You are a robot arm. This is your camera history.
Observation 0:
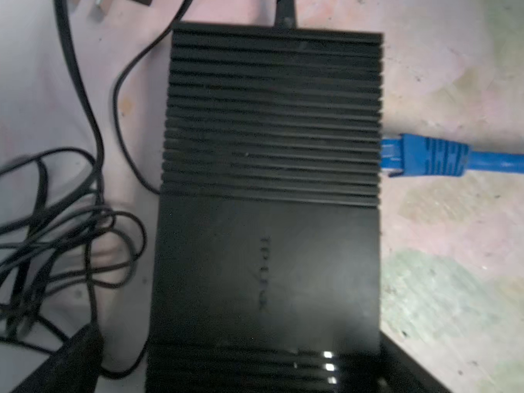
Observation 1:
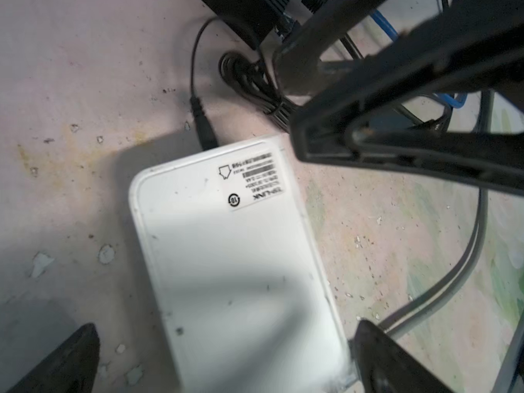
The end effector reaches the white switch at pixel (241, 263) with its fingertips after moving 8 mm to the right, 13 mm up and 19 mm forward.
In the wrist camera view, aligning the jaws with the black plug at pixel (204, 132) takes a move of 9 mm to the left and 47 mm up.
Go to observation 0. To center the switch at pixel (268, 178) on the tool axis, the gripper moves 14 mm to the right and 54 mm up.
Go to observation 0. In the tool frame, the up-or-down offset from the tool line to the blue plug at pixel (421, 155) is 56 mm up.
